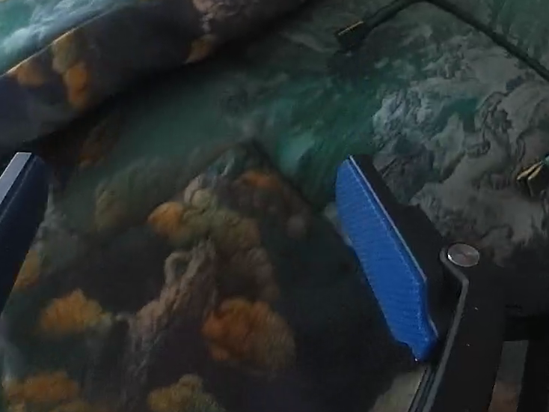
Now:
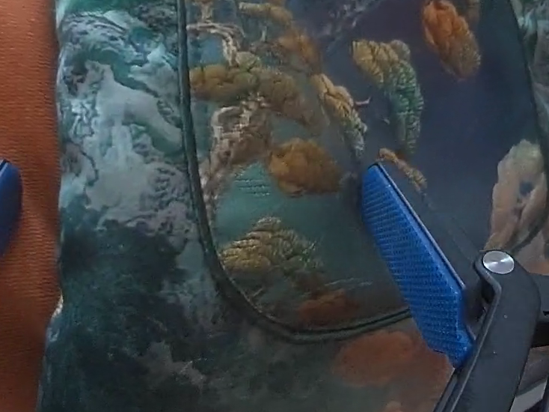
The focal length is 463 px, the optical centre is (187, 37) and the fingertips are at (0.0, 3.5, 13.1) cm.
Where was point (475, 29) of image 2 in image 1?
[278, 307]
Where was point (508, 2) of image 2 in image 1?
[318, 225]
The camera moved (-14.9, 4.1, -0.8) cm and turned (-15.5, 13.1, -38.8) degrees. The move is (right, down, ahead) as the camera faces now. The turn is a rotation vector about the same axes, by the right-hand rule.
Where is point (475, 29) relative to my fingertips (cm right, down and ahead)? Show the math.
Match in image 1: (278, 307)
Lens distortion: too large to triangulate
Depth ≈ 14.3 cm
Right of the camera ≈ 10.3 cm
Down from the camera ≈ -0.3 cm
Offset = (right, down, depth) − fingertips = (10.3, -0.3, 14.3) − (0.0, 3.5, 13.1) = (10.3, -3.8, 1.2) cm
Would the fingertips close on that exact spot? no
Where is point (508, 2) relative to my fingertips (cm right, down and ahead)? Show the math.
Match in image 1: (318, 225)
Lens distortion: too large to triangulate
Depth ≈ 15.3 cm
Right of the camera ≈ 12.9 cm
Down from the camera ≈ -1.4 cm
Offset = (right, down, depth) − fingertips = (12.9, -1.4, 15.3) − (0.0, 3.5, 13.1) = (12.9, -4.9, 2.2) cm
Would the fingertips close on that exact spot? no
